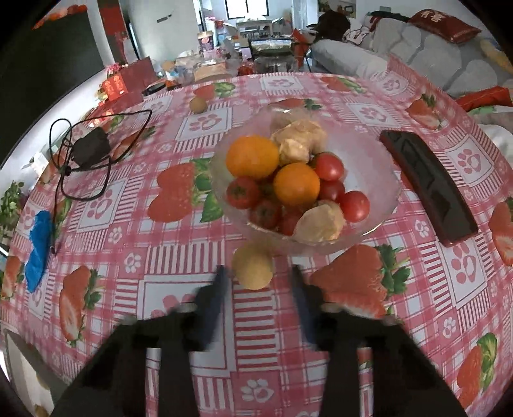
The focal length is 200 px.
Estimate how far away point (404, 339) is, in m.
0.050
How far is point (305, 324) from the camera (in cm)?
7.6
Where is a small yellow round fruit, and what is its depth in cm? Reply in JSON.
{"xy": [252, 266], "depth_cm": 11.1}
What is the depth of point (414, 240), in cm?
12.7
